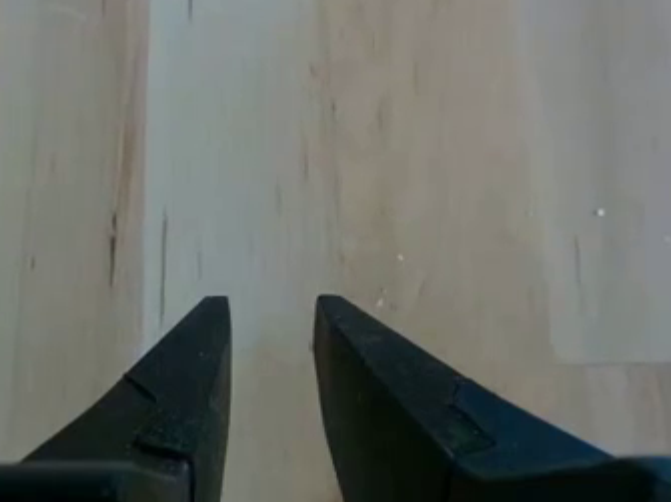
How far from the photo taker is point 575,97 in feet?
0.528

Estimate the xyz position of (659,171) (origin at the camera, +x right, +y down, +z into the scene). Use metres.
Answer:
(0.071, -0.018, 0.158)

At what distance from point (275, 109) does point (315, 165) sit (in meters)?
0.017

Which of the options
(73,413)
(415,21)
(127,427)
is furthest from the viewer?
(415,21)

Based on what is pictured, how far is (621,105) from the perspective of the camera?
161 mm

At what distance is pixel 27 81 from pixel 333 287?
0.311 feet

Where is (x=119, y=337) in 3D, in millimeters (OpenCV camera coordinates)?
(-50, 20, 146)

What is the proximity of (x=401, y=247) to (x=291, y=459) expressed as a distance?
0.053 metres

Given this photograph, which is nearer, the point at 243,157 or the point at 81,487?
the point at 81,487

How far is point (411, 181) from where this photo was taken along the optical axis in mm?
156

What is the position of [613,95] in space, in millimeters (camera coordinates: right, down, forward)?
(63, -36, 161)

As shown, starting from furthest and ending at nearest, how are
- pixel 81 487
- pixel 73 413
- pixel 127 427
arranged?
pixel 73 413, pixel 127 427, pixel 81 487

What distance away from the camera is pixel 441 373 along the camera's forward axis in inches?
3.19

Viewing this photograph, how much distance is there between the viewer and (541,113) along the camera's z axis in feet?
0.525

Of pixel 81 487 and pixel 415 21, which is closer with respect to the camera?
pixel 81 487

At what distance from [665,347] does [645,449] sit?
2.2 cm

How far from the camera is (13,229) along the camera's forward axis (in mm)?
150

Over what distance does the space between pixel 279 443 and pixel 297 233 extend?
0.154ft

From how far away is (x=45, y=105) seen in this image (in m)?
0.156

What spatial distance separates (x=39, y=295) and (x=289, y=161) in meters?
0.068

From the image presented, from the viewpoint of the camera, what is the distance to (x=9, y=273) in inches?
5.81

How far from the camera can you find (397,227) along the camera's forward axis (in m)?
0.153
